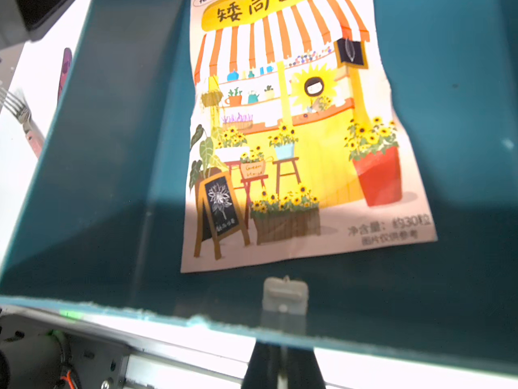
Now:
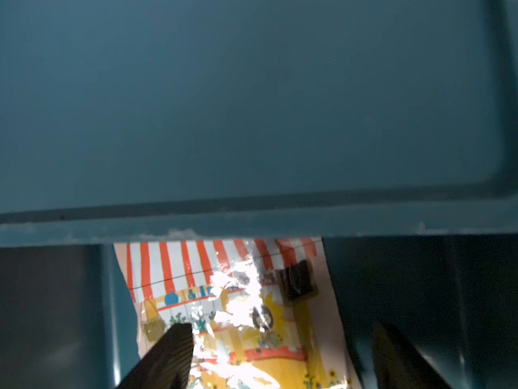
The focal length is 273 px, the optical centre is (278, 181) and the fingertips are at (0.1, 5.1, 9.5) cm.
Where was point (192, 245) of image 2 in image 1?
[260, 33]
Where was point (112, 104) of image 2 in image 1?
out of view
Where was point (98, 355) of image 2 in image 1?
[151, 139]
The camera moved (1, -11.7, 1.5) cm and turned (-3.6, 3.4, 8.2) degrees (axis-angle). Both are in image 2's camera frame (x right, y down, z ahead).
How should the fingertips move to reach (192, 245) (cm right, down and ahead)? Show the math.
Same point in image 1: (260, 33)
Lens distortion: small
With the camera's turn undone = (260, 33) rotated by (3.6, -3.4, -8.2) degrees = (220, 14)
Shift in y = 14 - 245 = -231 px
Pixels from centre = 14 - 181 = -167 px
Depth = (focal length * move down - pixels from centre * move ahead) / shift = (273 * (-11.7) - (-167) * 1.5) / (-231) = (-3194.1 - (-250.5)) / (-231) = -2943.6 / (-231) = 12.7 cm
Right of the camera: about -4.0 cm
Down from the camera: about 2.8 cm
Offset = (right, down, depth) - fingertips = (-4.0, 2.8, 12.7) - (0.1, 5.1, 9.5) = (-4.1, -2.3, 3.2) cm
Between the fingers? no
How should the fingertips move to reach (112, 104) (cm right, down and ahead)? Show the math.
Same point in image 1: out of view, so can't triangulate
Estimated depth: about 8.0 cm
Right of the camera: about -4.9 cm
Down from the camera: about -2.1 cm
Offset = (right, down, depth) - fingertips = (-4.9, -2.1, 8.0) - (0.1, 5.1, 9.5) = (-5.0, -7.2, -1.5) cm
Between the fingers? no
